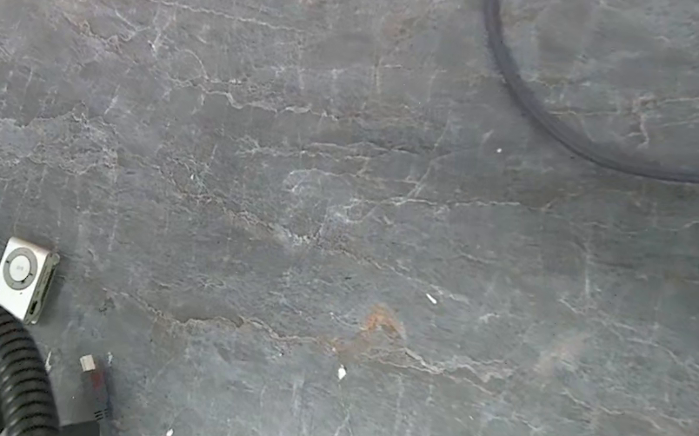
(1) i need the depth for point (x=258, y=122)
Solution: About 30.9 cm
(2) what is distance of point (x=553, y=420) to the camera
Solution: About 26.5 cm
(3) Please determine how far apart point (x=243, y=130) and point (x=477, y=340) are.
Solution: About 15.1 cm
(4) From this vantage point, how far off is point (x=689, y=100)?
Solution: About 28.6 cm
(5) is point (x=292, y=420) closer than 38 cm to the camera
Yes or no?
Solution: Yes
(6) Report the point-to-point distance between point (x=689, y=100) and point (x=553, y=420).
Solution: About 14.2 cm
